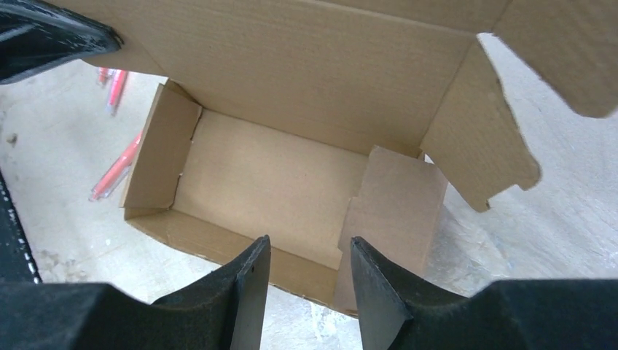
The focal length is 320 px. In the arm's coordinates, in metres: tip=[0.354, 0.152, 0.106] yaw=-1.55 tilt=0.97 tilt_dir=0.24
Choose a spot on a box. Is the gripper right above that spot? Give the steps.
Box: pixel (323, 89)
Spot straight below the gripper: (349, 250)
Error right in the picture ≈ 0.008 m (as if seen from straight overhead; perspective puts the point's pixel left of the landing spot)
Error up in the picture ≈ 0.083 m
Picture right, in the arm's axes = (cos(yaw), sin(yaw)) = (cos(-1.55), sin(-1.55)) = (0.021, -1.000)
Picture up, in the arm's axes = (-sin(yaw), cos(yaw)) = (1.000, 0.021)
Move = error right × picture right + error up × picture up = 0.008 × (0.021, -1.000) + 0.083 × (1.000, 0.021) = (0.083, -0.006) m
Goal = tip + move = (0.354, 0.152) + (0.083, -0.006) = (0.437, 0.146) m
Distance to move = √(0.083² + (-0.006)²) = 0.083 m
Lined up (within 0.02 m)? 0.083 ≥ 0.02, so no
